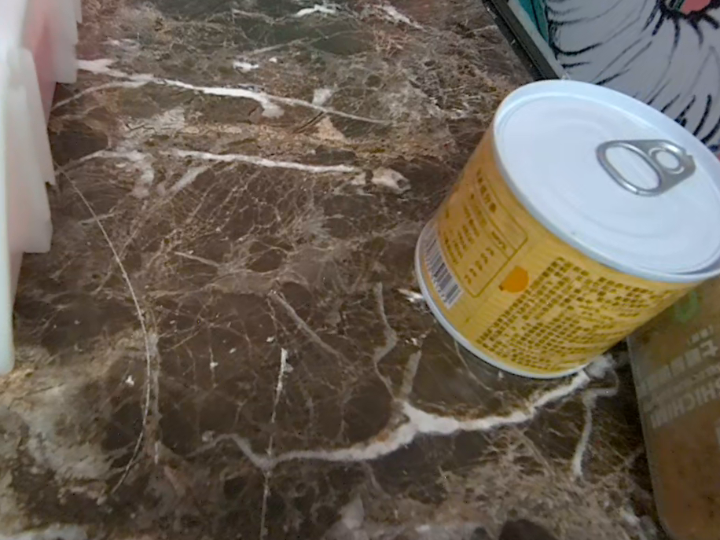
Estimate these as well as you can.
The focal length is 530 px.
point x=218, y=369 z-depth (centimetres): 17.5
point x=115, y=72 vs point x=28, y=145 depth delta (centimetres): 10.4
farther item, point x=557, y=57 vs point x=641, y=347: point x=557, y=57
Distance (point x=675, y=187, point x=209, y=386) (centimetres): 15.7
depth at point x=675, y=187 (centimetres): 19.2
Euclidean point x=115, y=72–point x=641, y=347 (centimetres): 23.9
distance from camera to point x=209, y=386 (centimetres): 17.0
